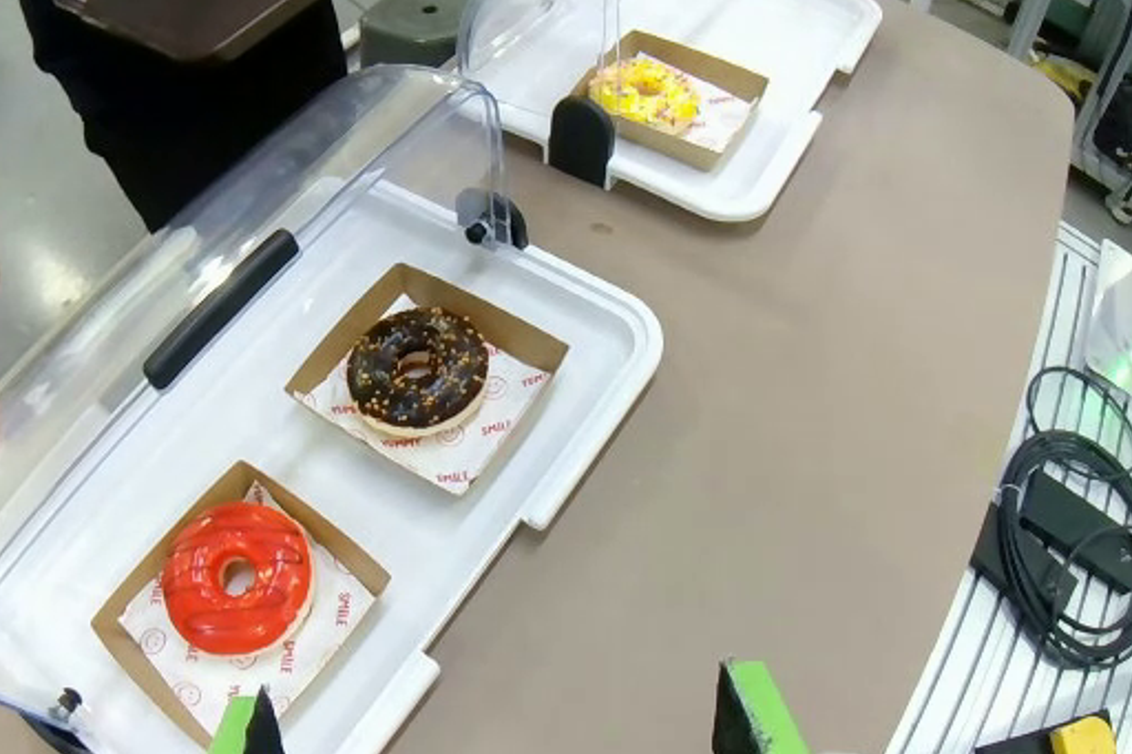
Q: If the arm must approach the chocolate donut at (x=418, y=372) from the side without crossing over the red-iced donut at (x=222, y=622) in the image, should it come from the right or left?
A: right
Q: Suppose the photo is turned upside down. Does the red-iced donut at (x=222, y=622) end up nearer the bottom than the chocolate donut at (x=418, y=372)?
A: no
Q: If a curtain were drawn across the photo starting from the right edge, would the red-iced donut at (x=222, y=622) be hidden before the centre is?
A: no
